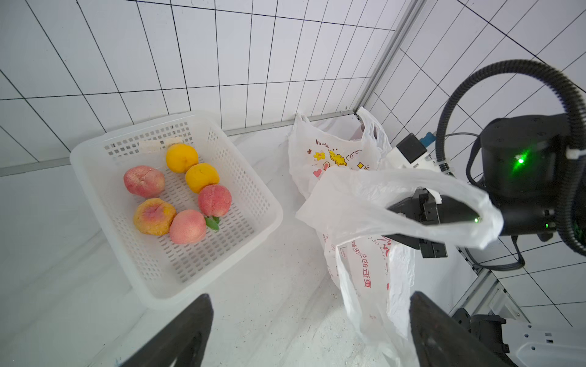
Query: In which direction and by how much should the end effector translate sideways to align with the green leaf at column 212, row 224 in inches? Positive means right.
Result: -7.4
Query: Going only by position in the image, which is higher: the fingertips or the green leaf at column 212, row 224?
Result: the green leaf at column 212, row 224
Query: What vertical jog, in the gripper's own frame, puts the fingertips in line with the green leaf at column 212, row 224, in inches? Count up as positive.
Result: -6.9
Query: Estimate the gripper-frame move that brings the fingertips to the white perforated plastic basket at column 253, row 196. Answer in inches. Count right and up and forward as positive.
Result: -4.5, -6.1, 14.0
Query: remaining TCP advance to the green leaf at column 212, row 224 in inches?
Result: 11.2
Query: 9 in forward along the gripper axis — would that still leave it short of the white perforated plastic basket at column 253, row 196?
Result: yep
